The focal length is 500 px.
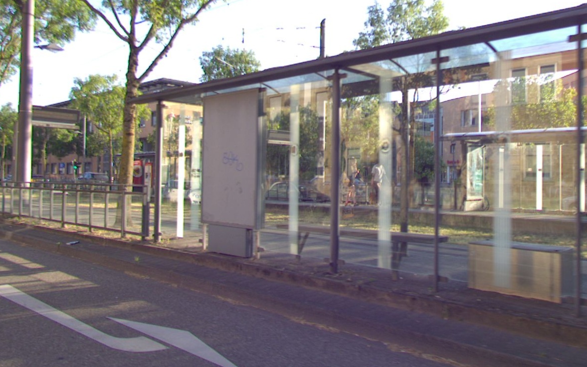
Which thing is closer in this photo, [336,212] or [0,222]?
[336,212]

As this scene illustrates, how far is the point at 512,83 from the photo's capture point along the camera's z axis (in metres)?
4.18

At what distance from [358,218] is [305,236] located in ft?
27.0

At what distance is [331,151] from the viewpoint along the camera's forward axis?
5.60 metres

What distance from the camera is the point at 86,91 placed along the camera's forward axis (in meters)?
35.3

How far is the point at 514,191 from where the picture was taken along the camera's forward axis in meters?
4.17

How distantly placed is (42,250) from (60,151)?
65.0 m

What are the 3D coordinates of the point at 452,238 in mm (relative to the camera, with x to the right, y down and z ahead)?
(3871, 1282, 11739)

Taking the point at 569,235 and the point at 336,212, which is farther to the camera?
the point at 569,235

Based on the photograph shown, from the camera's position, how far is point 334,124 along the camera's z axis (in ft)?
18.4

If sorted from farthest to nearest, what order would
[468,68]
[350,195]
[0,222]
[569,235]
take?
[350,195]
[0,222]
[569,235]
[468,68]

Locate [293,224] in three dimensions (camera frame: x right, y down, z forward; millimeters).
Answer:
(23, 486, 6244)

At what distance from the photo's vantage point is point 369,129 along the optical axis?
36.0 metres

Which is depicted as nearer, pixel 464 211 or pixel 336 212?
pixel 336 212

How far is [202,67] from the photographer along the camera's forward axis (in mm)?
27174

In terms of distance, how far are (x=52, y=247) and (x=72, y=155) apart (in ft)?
231

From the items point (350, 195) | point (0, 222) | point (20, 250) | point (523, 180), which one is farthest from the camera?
point (350, 195)

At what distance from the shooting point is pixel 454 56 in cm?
463

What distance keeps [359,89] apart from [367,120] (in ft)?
89.2

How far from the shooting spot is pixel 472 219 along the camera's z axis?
46.5 feet

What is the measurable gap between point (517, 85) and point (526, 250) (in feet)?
20.4

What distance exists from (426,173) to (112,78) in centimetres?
2677

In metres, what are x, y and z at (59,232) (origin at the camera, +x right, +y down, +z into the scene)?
(-4.83, 0.97, 11.03)
